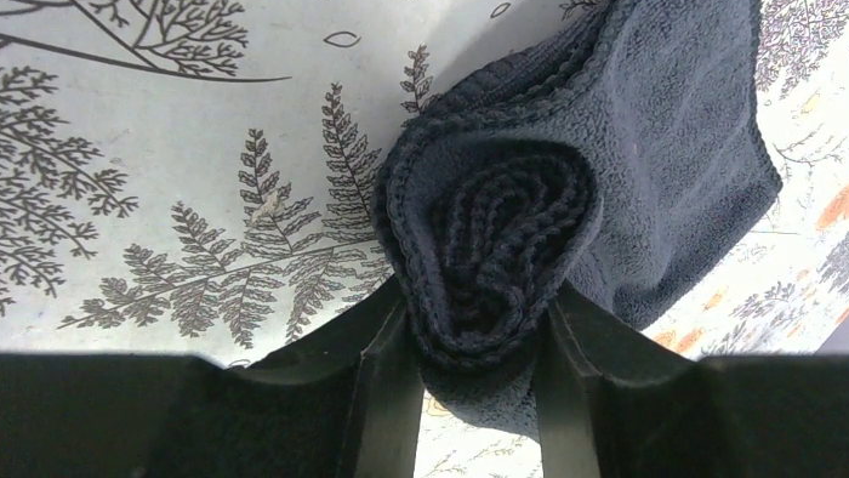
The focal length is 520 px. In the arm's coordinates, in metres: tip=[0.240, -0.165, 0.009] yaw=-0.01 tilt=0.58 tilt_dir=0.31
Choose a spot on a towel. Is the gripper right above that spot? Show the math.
Towel: at (577, 174)
Going straight down, the gripper lands at: (464, 241)
Error right in the image ≈ 0.020 m
Error up in the image ≈ 0.032 m
Image right, in the arm's axes = (cos(yaw), sin(yaw)) = (cos(-0.01), sin(-0.01)) = (1.000, -0.010)
Image up, in the arm's axes = (-sin(yaw), cos(yaw)) = (0.010, 1.000)
Move = error right × image right + error up × image up = 0.020 × (1.000, -0.010) + 0.032 × (0.010, 1.000) = (0.020, 0.032) m
Goal = tip + move = (0.240, -0.165) + (0.020, 0.032) = (0.260, -0.133) m
Length of the move = √(0.020² + 0.032²) = 0.038 m
Lined up (within 0.02 m)? 0.038 ≥ 0.02, so no
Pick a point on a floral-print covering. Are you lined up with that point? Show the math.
Floral-print covering: at (220, 35)
Going straight down, the gripper lands at: (464, 241)
Error right in the image ≈ -0.046 m
Error up in the image ≈ 0.075 m
Image right, in the arm's axes = (cos(yaw), sin(yaw)) = (cos(-0.01), sin(-0.01)) = (1.000, -0.010)
Image up, in the arm's axes = (-sin(yaw), cos(yaw)) = (0.010, 1.000)
Move = error right × image right + error up × image up = -0.046 × (1.000, -0.010) + 0.075 × (0.010, 1.000) = (-0.045, 0.075) m
Goal = tip + move = (0.240, -0.165) + (-0.045, 0.075) = (0.195, -0.090) m
Length of the move = √((-0.045)² + 0.075²) = 0.087 m
Lined up (within 0.02 m)? 0.087 ≥ 0.02, so no
